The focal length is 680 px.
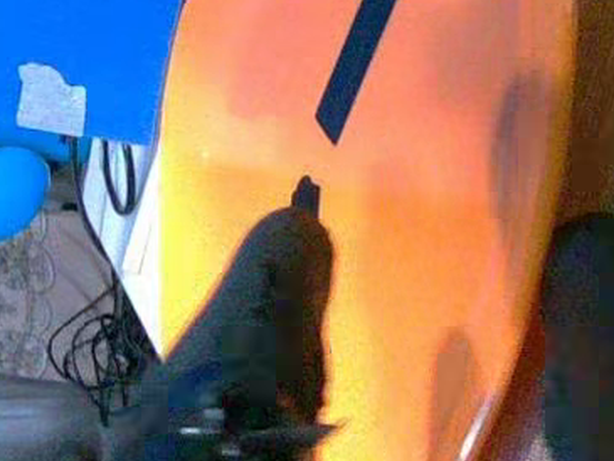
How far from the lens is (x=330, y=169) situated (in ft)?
0.614

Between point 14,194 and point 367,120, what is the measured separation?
0.434 metres

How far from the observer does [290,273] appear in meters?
0.084

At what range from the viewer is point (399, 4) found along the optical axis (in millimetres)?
164

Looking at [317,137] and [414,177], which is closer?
[414,177]

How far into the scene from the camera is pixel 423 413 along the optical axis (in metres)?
0.124

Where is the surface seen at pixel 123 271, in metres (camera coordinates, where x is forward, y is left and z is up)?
(0.409, 0.104, -0.023)

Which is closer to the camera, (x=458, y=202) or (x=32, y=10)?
(x=458, y=202)

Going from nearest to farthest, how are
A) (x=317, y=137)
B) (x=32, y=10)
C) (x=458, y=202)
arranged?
(x=458, y=202) < (x=317, y=137) < (x=32, y=10)

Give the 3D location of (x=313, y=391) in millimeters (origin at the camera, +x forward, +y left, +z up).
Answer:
(75, -1, -17)

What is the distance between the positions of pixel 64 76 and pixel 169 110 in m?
0.067

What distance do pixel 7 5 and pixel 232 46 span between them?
0.127 m

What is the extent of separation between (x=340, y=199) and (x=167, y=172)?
164 mm

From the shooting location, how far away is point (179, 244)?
0.303 metres

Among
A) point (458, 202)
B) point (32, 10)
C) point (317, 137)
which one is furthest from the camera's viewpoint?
point (32, 10)

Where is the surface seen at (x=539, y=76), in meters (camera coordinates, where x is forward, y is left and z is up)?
(0.102, -0.036, 0.024)

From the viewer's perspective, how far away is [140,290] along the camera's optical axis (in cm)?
37.3

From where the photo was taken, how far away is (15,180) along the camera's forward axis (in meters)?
0.539

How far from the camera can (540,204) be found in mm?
101

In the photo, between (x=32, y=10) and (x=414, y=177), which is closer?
(x=414, y=177)

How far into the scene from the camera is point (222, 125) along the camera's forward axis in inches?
11.05

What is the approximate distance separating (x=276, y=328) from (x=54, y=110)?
316 mm

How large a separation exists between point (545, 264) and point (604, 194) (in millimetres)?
16
